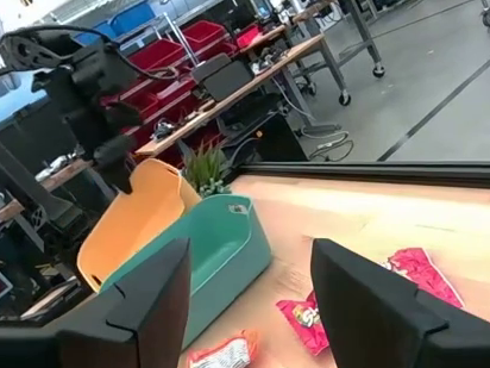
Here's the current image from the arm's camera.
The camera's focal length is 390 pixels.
**Question:** Is the red packet seen at (409, 262)'s pixel column index in the image lower than the pinkish-red packet seen at (299, 311)'s?
A: no
B: yes
**Answer:** A

**Question:** To keep the pinkish-red packet seen at (299, 311) from colliding with the red packet seen at (409, 262), which sideways direction in the image should it not be moved, right or left?
A: left
B: right
**Answer:** B

